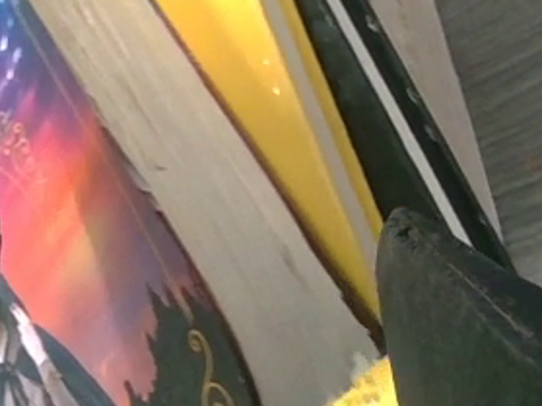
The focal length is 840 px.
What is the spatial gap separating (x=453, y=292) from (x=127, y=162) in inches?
2.53

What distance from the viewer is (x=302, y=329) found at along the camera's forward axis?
147 millimetres

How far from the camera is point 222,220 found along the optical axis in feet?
0.49

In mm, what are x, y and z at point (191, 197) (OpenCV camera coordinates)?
(-14, -1, 150)

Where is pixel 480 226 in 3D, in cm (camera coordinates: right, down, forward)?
(4.3, 0.4, 17.8)

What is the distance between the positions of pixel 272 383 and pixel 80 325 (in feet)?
0.15

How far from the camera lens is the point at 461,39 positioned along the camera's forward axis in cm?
24.9

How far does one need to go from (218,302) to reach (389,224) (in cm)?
3.2

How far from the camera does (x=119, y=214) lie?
5.99 inches

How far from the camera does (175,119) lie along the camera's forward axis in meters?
0.16

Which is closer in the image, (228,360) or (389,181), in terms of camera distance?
(228,360)

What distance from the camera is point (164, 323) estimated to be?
0.15 meters

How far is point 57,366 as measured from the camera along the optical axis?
0.17m

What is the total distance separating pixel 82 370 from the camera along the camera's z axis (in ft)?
0.55

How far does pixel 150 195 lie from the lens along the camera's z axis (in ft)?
0.48

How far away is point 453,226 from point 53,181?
0.08m

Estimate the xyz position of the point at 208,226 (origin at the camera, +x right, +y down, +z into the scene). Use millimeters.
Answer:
(-11, 4, 149)

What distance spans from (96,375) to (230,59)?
0.225ft

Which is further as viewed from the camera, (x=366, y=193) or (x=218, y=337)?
(x=366, y=193)
